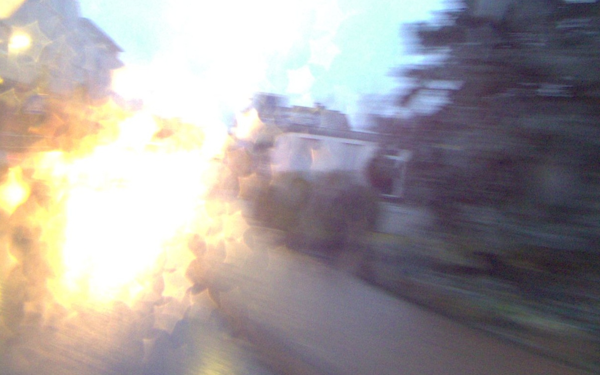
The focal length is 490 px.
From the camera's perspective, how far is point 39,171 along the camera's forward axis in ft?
63.6

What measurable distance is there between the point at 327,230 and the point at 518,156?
3.75 metres

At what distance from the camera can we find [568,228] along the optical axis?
6.50 m

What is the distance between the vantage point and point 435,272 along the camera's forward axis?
7.61m

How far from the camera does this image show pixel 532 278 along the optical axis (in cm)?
723

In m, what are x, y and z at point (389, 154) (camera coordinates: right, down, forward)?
(1.31, -0.48, 7.41)

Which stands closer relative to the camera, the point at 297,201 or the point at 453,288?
the point at 453,288

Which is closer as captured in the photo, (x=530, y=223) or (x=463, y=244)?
(x=530, y=223)

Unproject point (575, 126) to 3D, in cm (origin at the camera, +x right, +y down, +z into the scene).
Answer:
(320, -69, 604)

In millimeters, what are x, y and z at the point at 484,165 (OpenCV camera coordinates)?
(2364, -282, 6599)

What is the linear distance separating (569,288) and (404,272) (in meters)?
2.17

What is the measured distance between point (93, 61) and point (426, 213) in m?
34.2

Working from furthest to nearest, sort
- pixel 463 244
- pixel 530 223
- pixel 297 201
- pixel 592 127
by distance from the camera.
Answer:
1. pixel 297 201
2. pixel 463 244
3. pixel 530 223
4. pixel 592 127

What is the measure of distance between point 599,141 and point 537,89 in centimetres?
264

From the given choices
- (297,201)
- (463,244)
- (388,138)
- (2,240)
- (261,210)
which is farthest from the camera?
(2,240)

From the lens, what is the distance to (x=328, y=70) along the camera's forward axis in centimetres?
1279

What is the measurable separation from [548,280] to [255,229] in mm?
6075

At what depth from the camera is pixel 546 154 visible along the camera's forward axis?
607 centimetres

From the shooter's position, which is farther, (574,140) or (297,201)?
(297,201)

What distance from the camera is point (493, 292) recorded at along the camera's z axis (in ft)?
20.1

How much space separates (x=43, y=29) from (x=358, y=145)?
18.9 m

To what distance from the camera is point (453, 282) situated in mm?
6676

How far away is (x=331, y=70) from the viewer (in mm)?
12789
